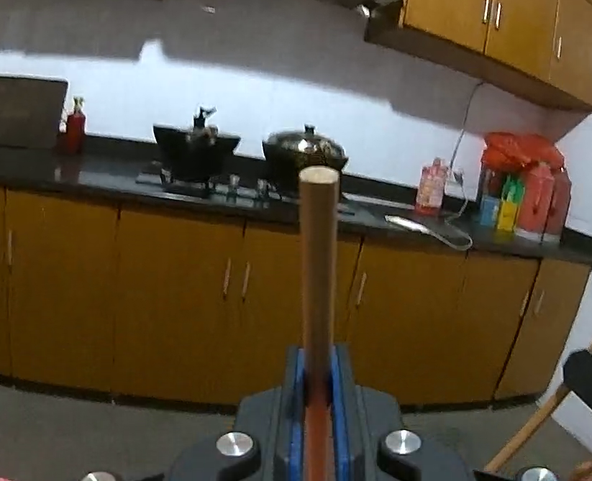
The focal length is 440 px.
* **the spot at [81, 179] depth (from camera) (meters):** 1.23
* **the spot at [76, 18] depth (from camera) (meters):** 1.51
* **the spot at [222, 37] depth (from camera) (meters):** 1.67
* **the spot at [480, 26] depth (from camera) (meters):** 1.50
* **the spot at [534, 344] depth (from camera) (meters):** 1.71
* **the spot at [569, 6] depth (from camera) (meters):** 1.55
